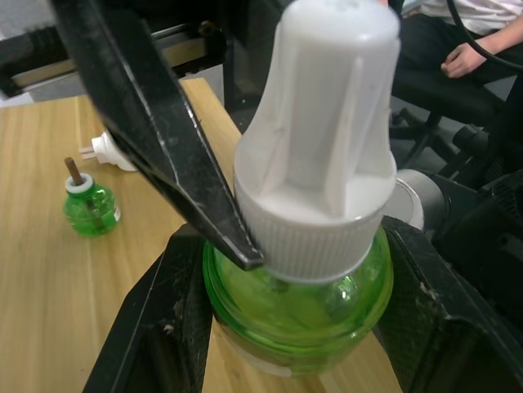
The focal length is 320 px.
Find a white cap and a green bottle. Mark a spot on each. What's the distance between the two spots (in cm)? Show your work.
White cap: pixel (315, 167), depth: about 5.2 cm
Green bottle: pixel (91, 210), depth: about 26.1 cm
Offset across the image: about 14.8 cm
Depth offset = 26.1 - 5.2 = 20.9 cm
Distance = sqrt(offset across the image^2 + depth offset^2) = sqrt(14.8^2 + 20.9^2) = 25.6 cm
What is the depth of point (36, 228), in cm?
29.0
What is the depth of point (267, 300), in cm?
6.3
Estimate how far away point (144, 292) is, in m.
0.062
